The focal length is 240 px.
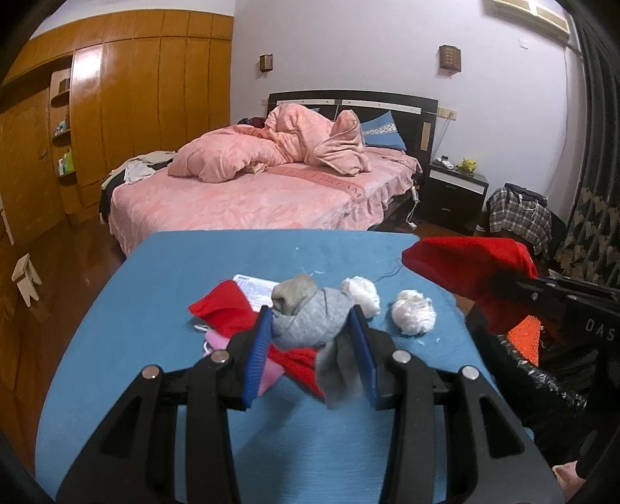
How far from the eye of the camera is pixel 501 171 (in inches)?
58.29

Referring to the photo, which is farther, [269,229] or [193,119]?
[193,119]

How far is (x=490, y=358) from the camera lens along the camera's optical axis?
0.22m

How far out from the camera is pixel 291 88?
7.586ft

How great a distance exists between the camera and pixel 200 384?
0.193ft

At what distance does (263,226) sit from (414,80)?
208.0 centimetres

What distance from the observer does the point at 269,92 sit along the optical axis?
2493 mm

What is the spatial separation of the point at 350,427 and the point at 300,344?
134 mm

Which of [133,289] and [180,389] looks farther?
[133,289]

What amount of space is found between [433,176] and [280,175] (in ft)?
4.12

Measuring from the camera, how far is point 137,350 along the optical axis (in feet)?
0.72

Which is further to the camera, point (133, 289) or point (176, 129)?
point (176, 129)

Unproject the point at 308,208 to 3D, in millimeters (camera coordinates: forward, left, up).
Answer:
(735, 10, 146)

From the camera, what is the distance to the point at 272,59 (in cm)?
222.6

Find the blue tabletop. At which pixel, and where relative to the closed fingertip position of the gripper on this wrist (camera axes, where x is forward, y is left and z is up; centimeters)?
[162, 310], offset (15.2, 20.8, -4.2)

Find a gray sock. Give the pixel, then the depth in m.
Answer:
[305, 314], 0.111 m

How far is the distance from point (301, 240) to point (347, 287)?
0.619 feet

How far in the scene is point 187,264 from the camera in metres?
0.38

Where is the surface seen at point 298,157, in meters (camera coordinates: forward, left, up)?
(1.218, 0.069, 0.534)
